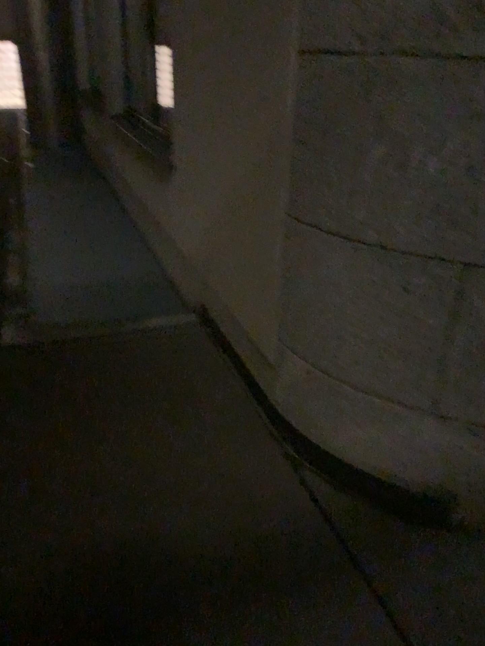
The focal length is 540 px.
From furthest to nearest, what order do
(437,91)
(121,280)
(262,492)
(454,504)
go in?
(121,280) → (262,492) → (454,504) → (437,91)

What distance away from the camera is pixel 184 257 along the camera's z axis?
3348mm

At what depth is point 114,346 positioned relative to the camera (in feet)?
9.53

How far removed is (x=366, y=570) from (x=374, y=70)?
1477 mm

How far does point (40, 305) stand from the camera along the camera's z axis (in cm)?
332

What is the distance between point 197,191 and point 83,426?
136cm

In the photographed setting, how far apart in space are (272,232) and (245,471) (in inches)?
36.4

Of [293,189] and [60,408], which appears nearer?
[293,189]

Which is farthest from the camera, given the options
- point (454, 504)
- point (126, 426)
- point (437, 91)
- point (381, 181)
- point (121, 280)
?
point (121, 280)

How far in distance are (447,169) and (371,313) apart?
497mm

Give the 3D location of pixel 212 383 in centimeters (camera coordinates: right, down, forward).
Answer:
(-14, 33, 261)

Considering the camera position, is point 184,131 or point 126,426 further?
point 184,131

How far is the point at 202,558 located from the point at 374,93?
1.49 metres

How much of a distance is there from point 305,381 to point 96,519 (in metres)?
0.89

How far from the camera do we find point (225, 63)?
226cm

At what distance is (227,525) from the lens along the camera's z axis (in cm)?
185

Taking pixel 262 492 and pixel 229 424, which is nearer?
pixel 262 492

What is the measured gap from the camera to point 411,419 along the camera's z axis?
5.76 feet

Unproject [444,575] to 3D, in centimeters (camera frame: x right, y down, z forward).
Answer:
(64, 81, 168)

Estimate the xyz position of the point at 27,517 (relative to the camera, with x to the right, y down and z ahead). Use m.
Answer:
(-0.74, 0.70, 1.87)

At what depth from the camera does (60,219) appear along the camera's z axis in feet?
16.1

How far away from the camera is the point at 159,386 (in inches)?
102

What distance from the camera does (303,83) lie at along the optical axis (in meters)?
1.68
